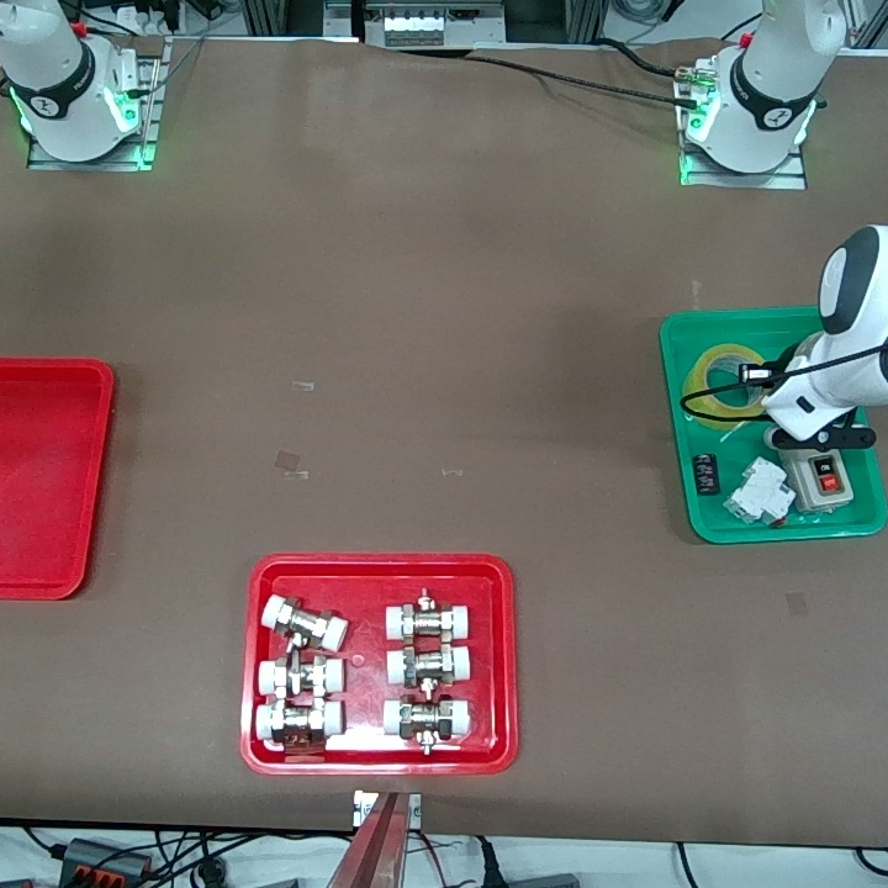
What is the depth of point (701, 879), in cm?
94.9
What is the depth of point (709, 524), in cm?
107.0
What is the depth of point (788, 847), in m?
0.954
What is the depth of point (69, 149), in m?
1.253
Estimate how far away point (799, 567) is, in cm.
106.1
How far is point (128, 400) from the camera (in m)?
1.142
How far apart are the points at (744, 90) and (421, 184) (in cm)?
47.9
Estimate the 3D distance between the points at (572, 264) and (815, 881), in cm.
85.8
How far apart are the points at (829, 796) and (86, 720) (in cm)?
91.3
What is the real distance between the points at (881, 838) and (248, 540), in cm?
85.6
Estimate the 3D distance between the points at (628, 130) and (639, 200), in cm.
13.5
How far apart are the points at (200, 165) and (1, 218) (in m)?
0.314
